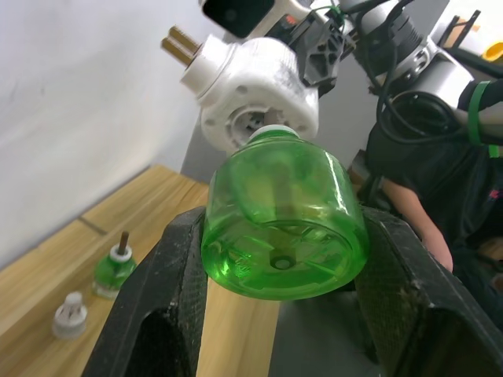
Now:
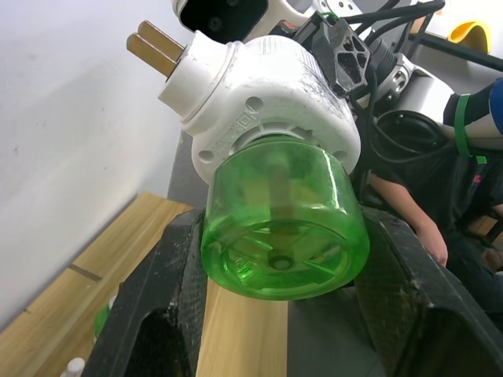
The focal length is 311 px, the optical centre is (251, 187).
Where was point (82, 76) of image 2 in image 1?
[116, 38]
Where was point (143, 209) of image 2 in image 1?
[154, 178]
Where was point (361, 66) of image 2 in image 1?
moved
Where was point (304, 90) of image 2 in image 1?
moved
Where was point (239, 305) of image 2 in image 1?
hidden
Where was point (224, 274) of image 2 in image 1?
on the gripper
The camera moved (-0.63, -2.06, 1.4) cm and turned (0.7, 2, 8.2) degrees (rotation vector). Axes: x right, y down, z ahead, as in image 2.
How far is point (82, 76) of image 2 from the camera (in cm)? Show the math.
In image 1: (116, 38)
Lens distortion: small
Without the rotation = (116, 38) rotated by (-0.7, -2, -8.2) degrees = (84, 62)
Disparity in y = 62 − 76 = -14 px
Pixels from centre = 62 − 187 = -125 px
Depth = (focal length × move down − pixels from centre × move ahead) ÷ disparity = (311 × (-2.06) − (-125) × 1.4) ÷ (-14) = (-640.66 − (-175)) ÷ (-14) = -465.66 ÷ (-14) = 33.3 cm
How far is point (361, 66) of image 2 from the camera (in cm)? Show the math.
In image 1: it moved, so can't triangulate
Estimated depth ≈ 11.4 cm
